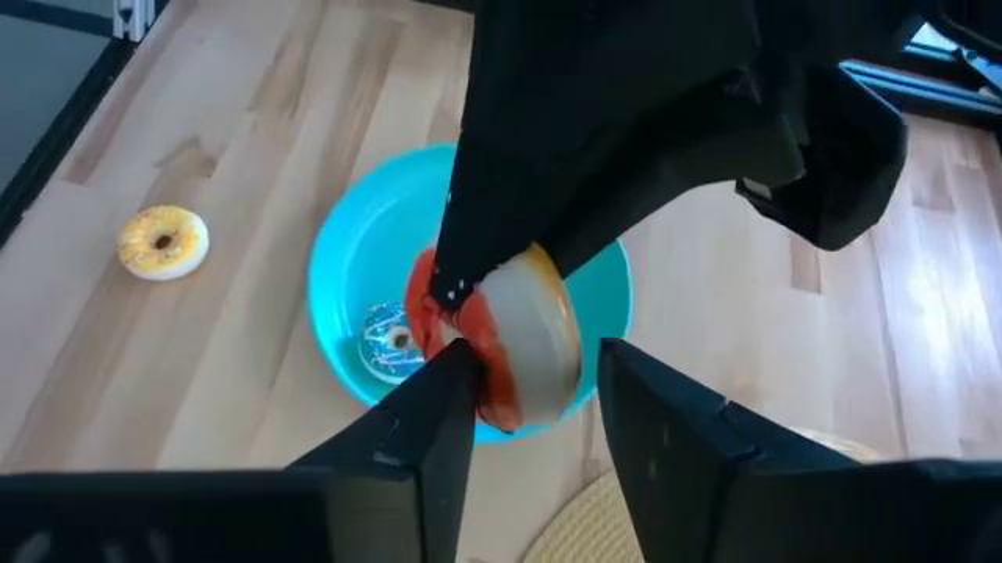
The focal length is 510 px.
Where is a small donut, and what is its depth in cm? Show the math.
Location: (165, 235)
Edges: (163, 205), (163, 280)
Apparent size = 280 − 205 = 75 px
Real size ≈ 4.7 cm
Distance = focal length × real size / apparent size = 510 × 4.7 / 75 = 32.0 cm
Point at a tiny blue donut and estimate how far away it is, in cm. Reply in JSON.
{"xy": [387, 349], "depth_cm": 29.1}
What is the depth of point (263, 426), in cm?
28.6
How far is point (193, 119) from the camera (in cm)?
36.1
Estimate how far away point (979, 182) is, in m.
0.43
